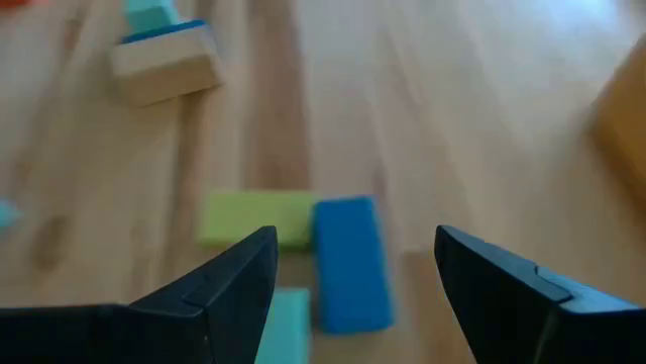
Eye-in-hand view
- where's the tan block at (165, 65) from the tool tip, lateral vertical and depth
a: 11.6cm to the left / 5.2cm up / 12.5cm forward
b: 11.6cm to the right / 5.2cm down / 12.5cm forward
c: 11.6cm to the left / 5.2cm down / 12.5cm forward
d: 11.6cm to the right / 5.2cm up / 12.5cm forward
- a
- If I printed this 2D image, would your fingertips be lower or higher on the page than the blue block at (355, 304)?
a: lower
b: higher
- b
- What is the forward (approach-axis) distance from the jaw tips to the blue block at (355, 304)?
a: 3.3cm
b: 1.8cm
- b
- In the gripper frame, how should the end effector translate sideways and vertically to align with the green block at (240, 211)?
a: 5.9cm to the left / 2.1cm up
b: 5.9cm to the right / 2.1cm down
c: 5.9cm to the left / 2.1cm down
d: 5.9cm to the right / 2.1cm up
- c
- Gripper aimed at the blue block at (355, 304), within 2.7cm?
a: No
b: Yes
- a
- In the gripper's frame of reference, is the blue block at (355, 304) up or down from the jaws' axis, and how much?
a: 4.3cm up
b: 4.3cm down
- b
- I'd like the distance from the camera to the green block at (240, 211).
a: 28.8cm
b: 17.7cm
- b
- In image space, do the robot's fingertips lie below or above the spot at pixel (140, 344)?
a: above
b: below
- a
